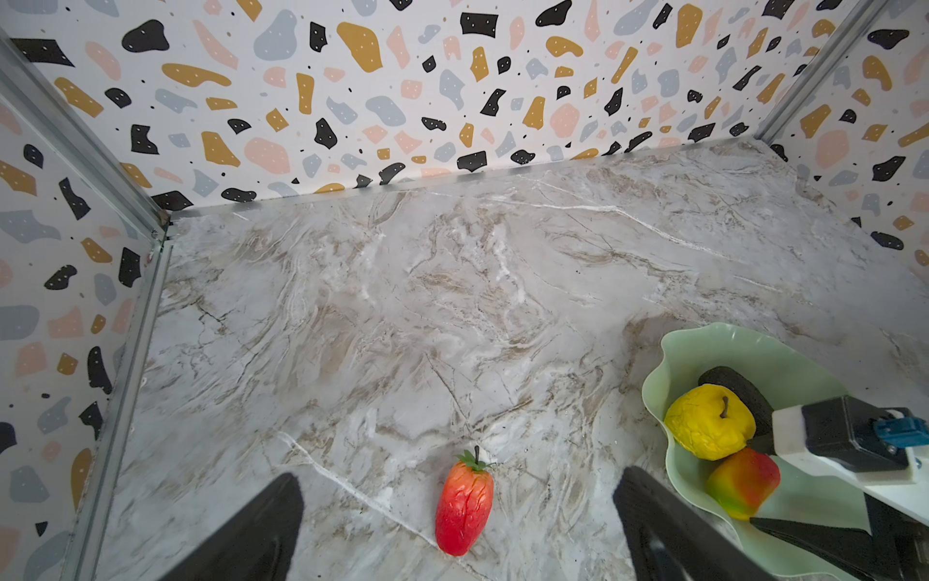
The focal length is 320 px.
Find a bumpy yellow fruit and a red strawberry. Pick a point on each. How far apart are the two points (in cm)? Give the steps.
Bumpy yellow fruit: at (708, 420), depth ≈ 31.4 cm
Red strawberry: at (466, 501), depth ≈ 28.9 cm
Difference across the image ≈ 24.3 cm
Depth difference = 31.4 - 28.9 = 2.5 cm
Distance = √(difference across the image² + depth difference²) = √(24.3² + 2.5²) = 24.4 cm
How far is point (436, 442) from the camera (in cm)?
35.5
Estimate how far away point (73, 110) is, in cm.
39.1
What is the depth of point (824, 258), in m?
0.519
